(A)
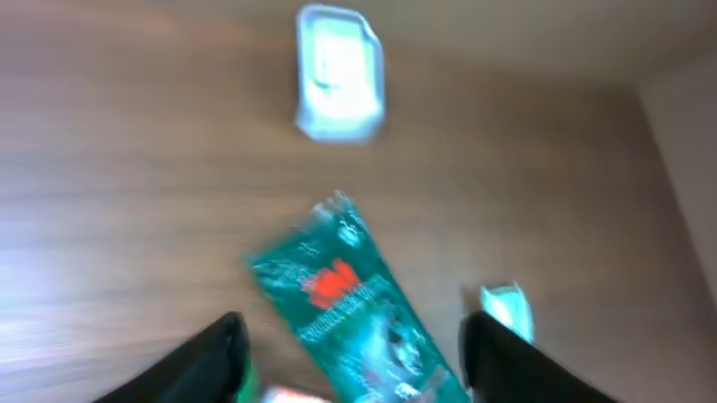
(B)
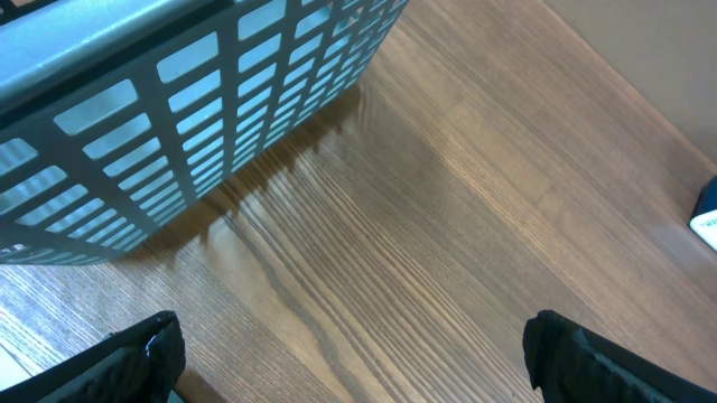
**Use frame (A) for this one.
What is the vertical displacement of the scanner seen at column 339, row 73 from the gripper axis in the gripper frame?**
0.8 in up.

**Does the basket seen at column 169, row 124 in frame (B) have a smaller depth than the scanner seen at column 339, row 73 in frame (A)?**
Yes.

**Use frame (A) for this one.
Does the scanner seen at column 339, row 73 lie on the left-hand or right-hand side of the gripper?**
Left.

